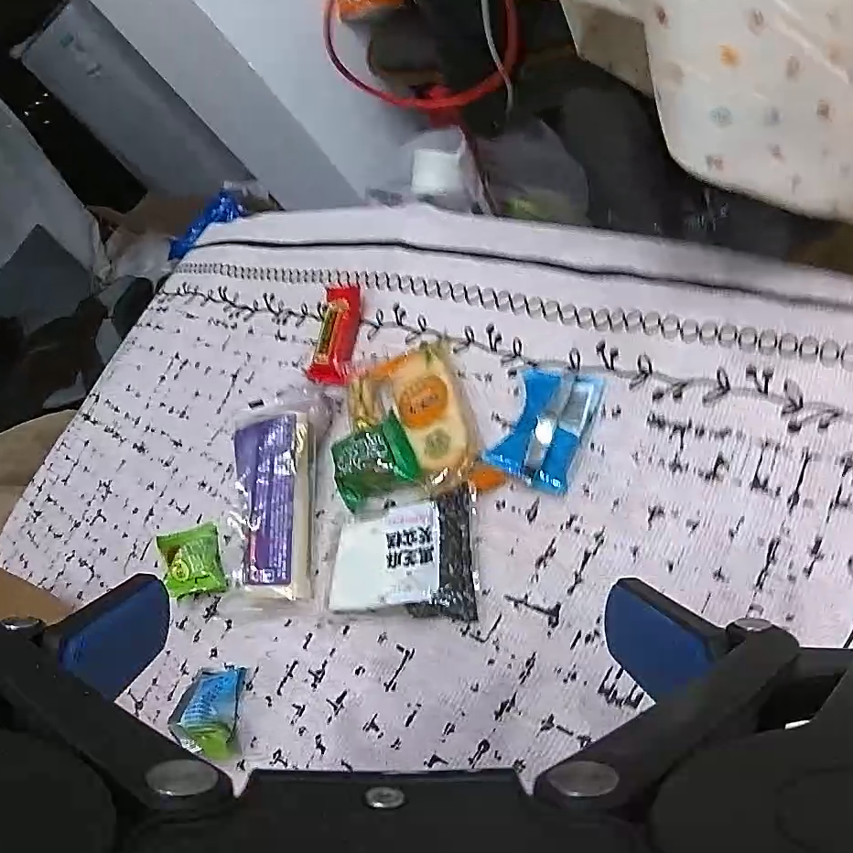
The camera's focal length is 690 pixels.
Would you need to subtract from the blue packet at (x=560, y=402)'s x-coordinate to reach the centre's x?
yes
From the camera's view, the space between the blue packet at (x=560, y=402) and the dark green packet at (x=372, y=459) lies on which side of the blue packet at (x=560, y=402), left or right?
left
